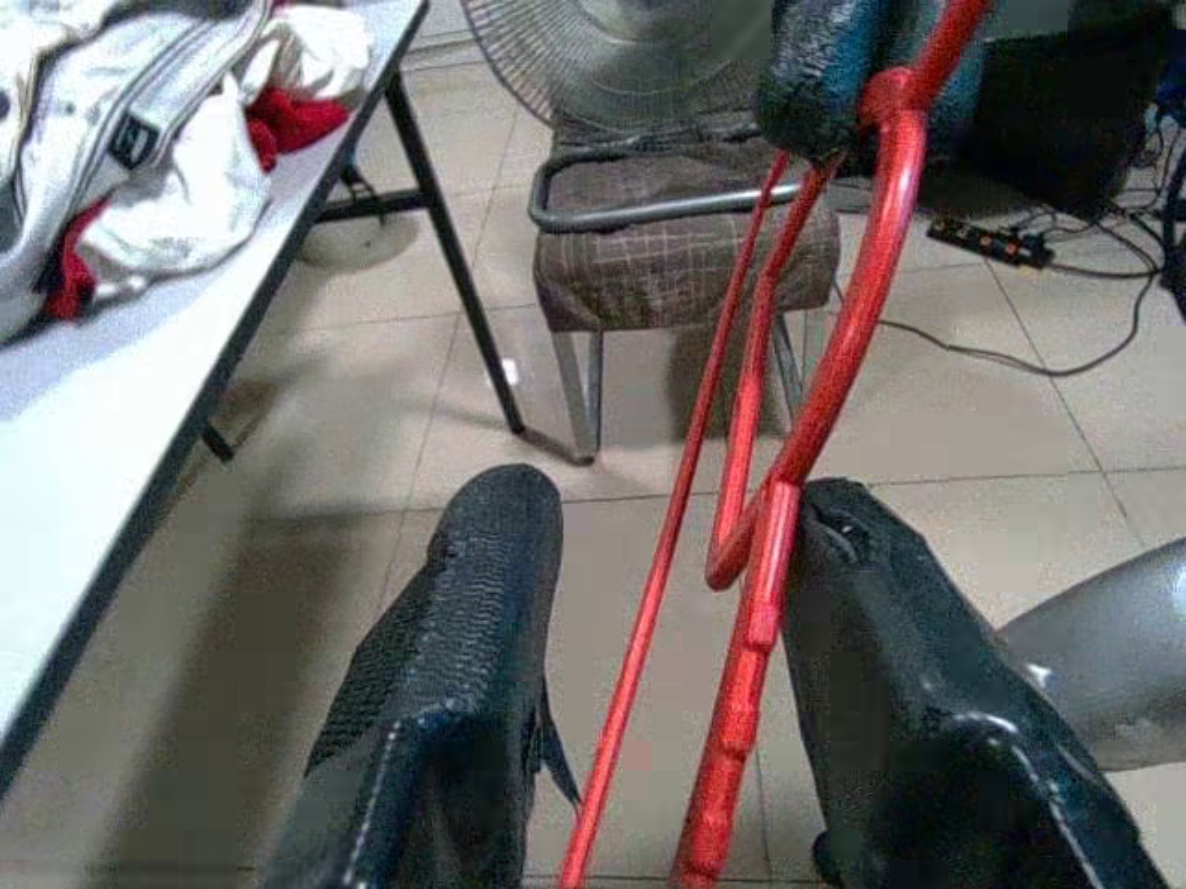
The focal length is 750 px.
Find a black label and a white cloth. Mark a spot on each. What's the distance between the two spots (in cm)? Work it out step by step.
Black label: at (134, 139), depth ≈ 50.9 cm
White cloth: at (175, 221), depth ≈ 52.1 cm
Offset in the image plane ≈ 5.7 cm
Depth offset = 52.1 − 50.9 = 1.2 cm
Distance = √(offset in the image plane² + depth offset²) = √(5.7² + 1.2²) = 5.8 cm
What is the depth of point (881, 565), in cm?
7.3
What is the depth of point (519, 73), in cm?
93.5
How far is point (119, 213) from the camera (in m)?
0.51
